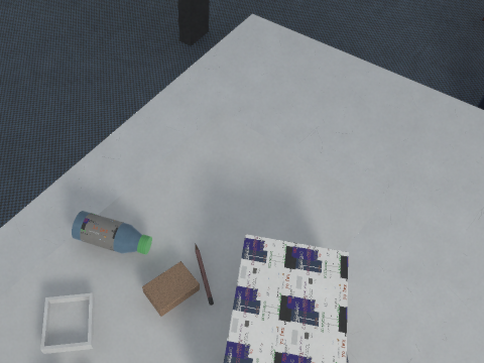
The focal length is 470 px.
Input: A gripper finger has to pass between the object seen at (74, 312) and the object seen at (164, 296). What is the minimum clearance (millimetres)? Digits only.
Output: 75
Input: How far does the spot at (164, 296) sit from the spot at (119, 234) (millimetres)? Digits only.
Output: 121
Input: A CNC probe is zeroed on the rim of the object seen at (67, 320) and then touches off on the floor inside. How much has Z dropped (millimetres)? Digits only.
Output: 13
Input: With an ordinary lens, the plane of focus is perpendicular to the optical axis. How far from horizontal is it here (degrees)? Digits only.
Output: 37
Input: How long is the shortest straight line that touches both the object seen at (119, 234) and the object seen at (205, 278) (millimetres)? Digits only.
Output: 71
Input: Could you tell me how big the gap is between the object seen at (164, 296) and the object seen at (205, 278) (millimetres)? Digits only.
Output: 8
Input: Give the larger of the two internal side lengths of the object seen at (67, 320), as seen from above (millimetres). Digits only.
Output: 69
